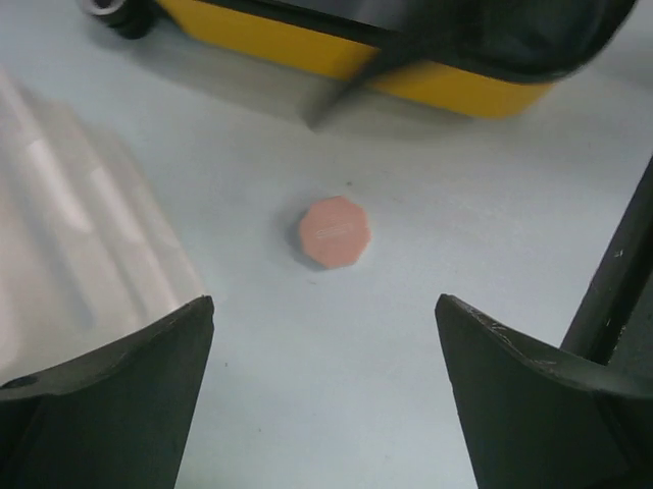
measured depth of the spot at (429, 241) = 0.387 m
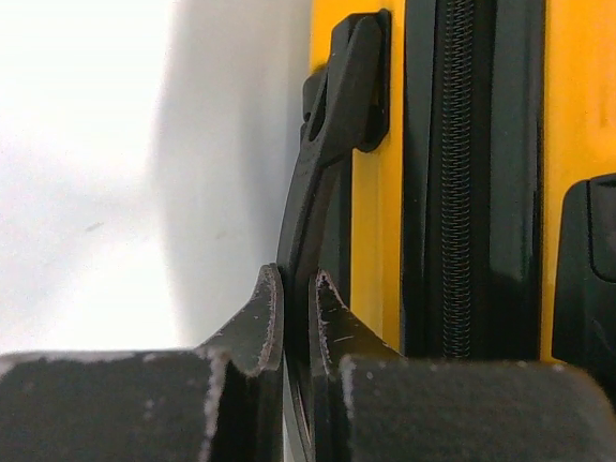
measured depth of the spot at (404, 277) = 0.136 m
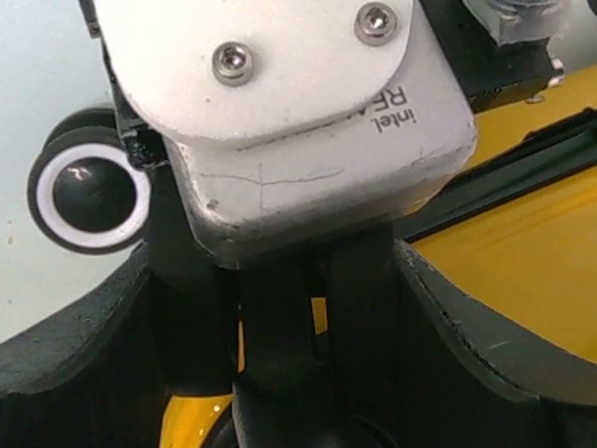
measured depth of the spot at (501, 160) = 0.253 m
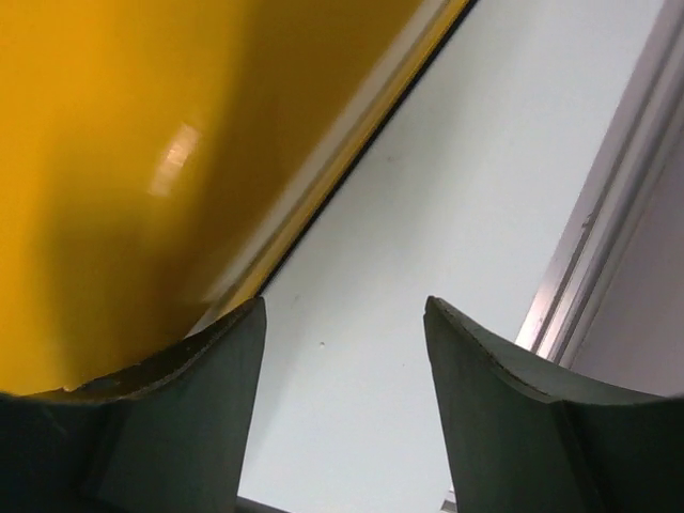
measured depth of the spot at (486, 420) = 0.081 m
